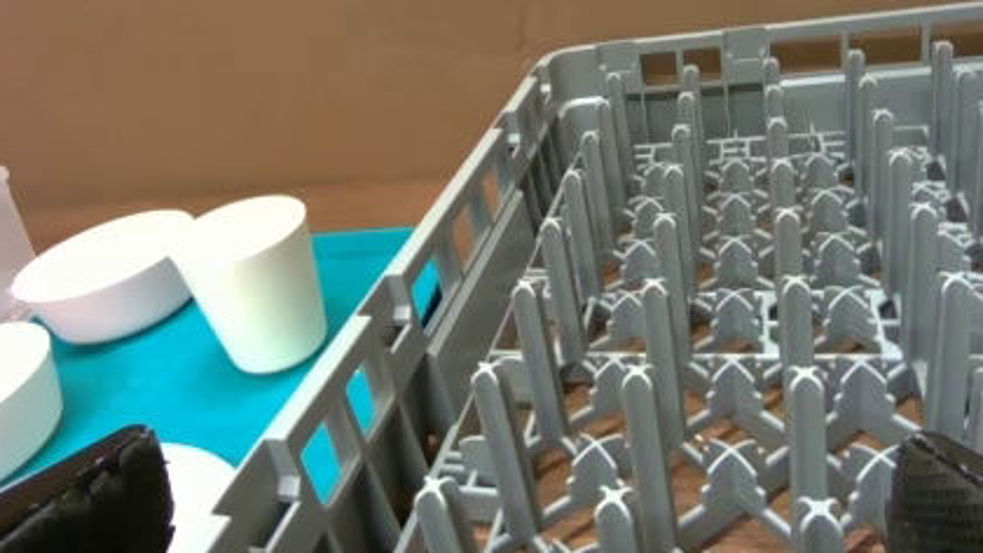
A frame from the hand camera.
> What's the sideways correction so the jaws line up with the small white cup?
Looks like 14.9 cm to the left.
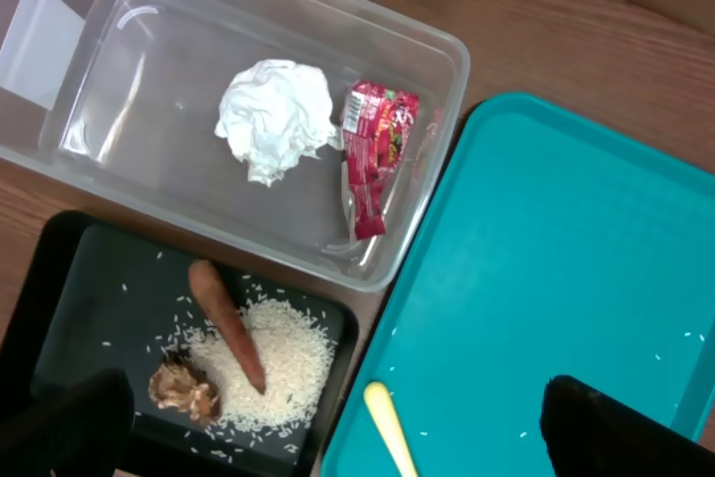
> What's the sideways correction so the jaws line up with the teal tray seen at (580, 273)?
Looks like 22.3 cm to the right.
